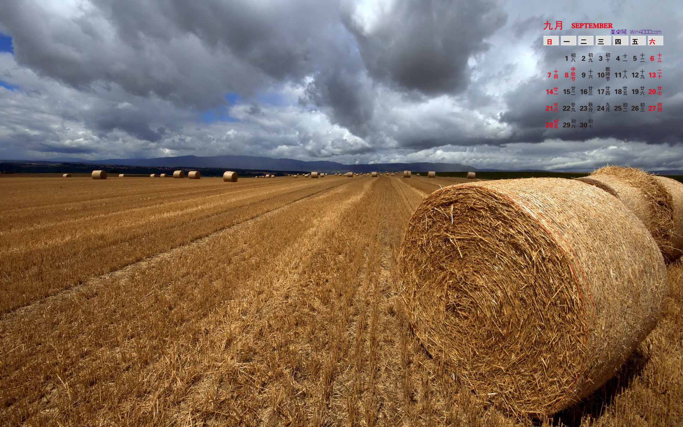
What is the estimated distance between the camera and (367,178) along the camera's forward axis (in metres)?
70.4

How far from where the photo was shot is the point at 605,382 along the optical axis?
278 centimetres

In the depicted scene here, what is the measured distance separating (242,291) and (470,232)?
422 cm

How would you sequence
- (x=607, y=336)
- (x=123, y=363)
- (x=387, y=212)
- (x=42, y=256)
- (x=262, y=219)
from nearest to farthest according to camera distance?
1. (x=607, y=336)
2. (x=123, y=363)
3. (x=42, y=256)
4. (x=262, y=219)
5. (x=387, y=212)

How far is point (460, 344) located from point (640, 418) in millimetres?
1640

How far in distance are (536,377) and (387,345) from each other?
1.74 m

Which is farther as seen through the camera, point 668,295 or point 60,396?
point 668,295

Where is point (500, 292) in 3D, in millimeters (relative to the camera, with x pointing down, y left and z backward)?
(941, -1896, -3256)

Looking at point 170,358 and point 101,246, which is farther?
point 101,246

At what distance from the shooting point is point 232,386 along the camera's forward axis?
3.00 meters

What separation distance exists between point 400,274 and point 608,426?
8.78ft

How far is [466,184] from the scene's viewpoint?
3.81 metres

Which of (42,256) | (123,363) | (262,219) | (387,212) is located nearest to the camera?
(123,363)

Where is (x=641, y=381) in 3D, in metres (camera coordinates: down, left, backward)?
(1.91, -3.42, -3.11)

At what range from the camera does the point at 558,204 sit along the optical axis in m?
3.13

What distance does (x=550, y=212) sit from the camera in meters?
2.97

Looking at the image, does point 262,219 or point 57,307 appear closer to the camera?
point 57,307

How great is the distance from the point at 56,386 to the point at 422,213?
4.88 metres

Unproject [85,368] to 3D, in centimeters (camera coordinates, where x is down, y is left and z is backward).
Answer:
(184, 303, -323)

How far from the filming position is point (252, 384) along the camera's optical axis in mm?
3027

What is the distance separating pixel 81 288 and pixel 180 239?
3403mm

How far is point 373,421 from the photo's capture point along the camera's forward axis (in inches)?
103

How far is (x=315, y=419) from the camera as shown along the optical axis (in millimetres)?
2602
